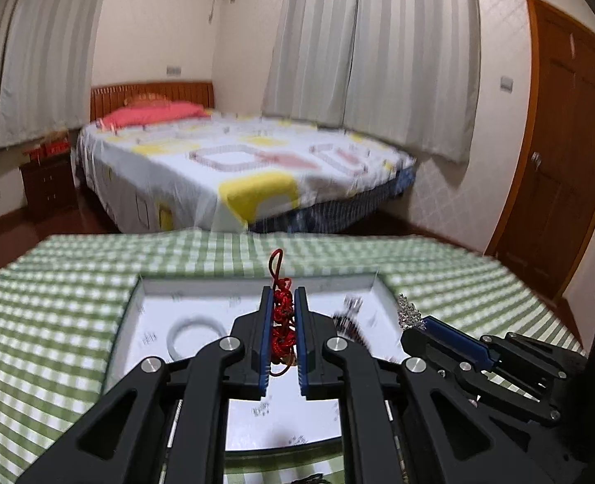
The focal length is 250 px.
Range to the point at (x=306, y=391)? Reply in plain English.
Estimated at 0.2 feet.

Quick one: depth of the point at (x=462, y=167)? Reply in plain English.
4.3 feet, roughly.

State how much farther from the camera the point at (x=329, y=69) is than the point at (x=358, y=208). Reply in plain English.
Just about 1.5 feet.

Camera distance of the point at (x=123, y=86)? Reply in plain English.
I'd estimate 5.0 feet.

